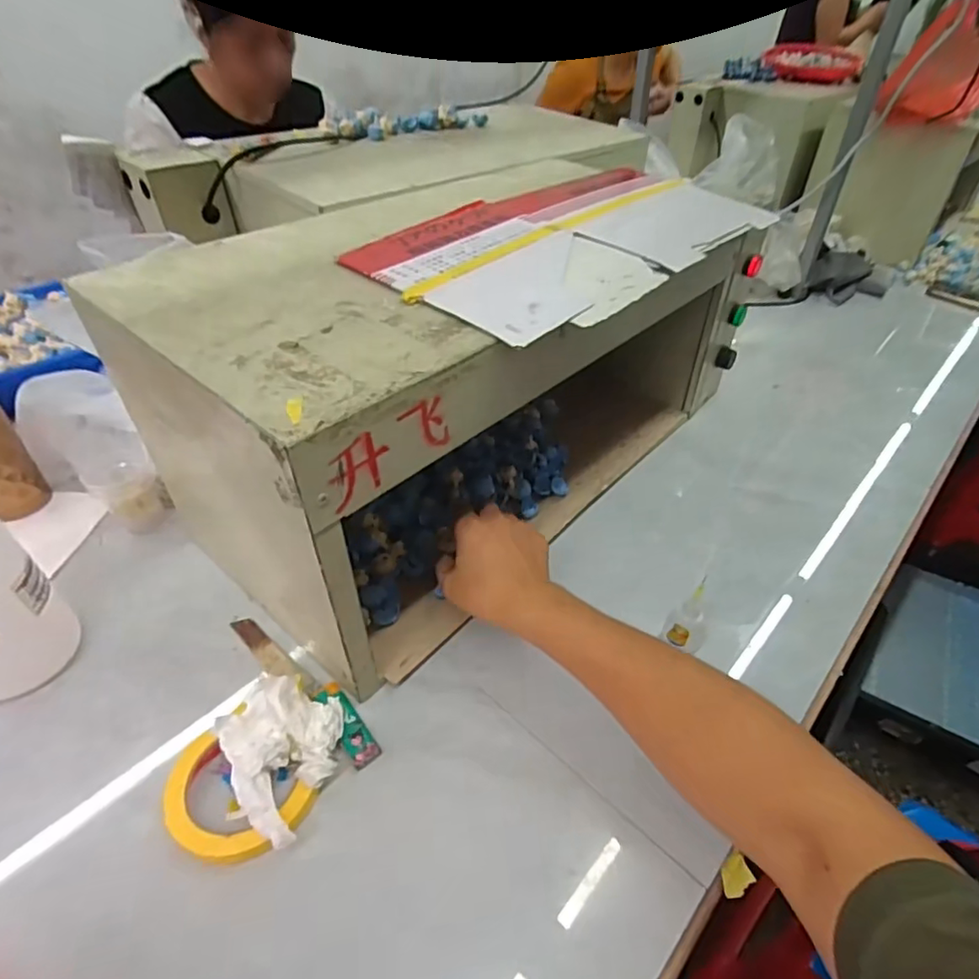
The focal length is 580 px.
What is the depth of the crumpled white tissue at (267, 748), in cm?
44.5
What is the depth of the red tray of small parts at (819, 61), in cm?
149.2
